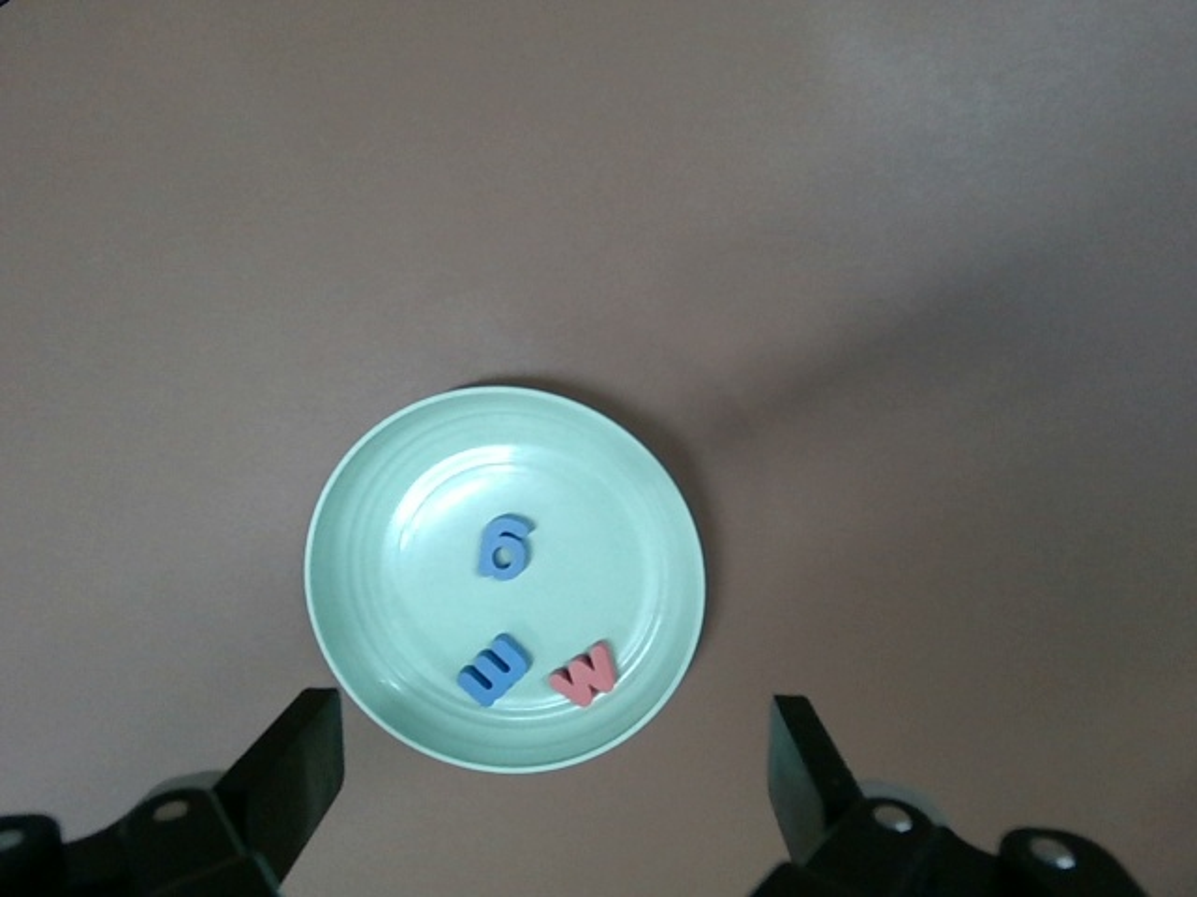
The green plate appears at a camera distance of 38 cm.
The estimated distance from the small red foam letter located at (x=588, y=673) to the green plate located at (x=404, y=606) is 10 cm.
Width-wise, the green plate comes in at 20 cm.
